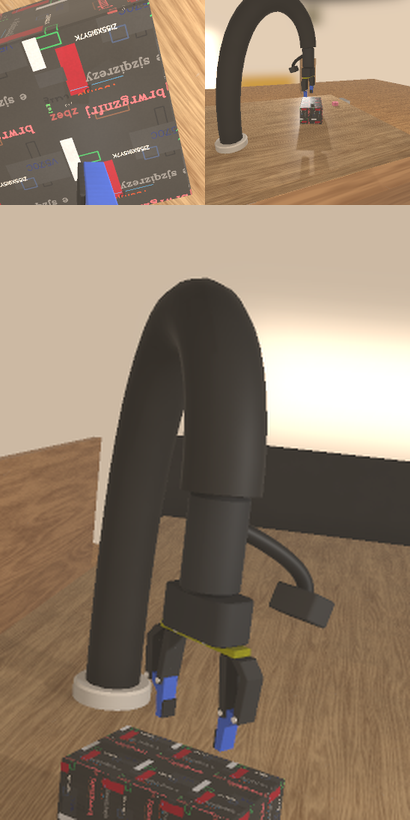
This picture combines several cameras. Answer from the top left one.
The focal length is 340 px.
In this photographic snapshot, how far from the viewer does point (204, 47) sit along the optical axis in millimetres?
204

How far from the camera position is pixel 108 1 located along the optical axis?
0.434 feet

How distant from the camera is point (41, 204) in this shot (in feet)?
0.511

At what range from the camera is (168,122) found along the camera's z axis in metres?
0.142

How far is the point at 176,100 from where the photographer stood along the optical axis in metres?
0.218

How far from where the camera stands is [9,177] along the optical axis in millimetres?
147
